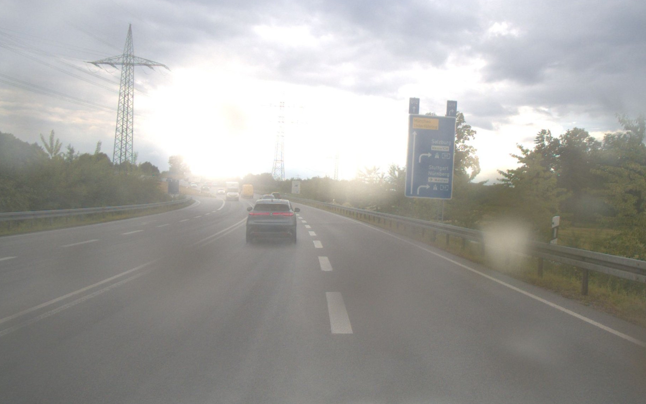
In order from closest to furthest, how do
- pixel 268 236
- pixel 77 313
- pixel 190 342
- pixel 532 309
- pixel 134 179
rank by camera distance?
pixel 190 342 → pixel 77 313 → pixel 532 309 → pixel 268 236 → pixel 134 179

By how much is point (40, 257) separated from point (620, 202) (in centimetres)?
1840

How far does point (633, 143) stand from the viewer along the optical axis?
59.0 ft

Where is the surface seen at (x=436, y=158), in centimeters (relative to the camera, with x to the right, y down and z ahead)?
(664, -244, 3316)

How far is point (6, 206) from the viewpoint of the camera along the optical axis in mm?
30198

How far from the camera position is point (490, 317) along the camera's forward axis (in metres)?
7.57

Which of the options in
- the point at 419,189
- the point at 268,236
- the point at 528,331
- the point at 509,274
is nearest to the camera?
the point at 528,331

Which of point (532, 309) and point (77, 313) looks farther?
point (532, 309)

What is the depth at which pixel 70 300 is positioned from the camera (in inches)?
339

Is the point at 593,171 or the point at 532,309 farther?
the point at 593,171

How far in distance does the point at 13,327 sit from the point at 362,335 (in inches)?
163

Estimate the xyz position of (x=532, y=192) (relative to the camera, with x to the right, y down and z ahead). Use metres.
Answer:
(10.12, -0.43, 27.42)

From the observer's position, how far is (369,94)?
3315 cm

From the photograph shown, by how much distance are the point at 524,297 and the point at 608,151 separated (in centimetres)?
1174

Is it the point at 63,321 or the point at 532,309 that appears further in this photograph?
the point at 532,309

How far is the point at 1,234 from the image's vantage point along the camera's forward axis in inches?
868

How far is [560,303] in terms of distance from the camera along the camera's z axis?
28.6ft

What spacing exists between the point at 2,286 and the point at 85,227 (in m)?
19.4

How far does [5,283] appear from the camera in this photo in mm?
10255

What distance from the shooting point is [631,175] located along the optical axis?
19.0 metres

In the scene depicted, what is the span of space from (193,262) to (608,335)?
388 inches

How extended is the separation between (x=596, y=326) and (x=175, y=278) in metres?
7.71

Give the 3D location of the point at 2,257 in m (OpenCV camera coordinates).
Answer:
(-7.96, 1.32, 14.28)
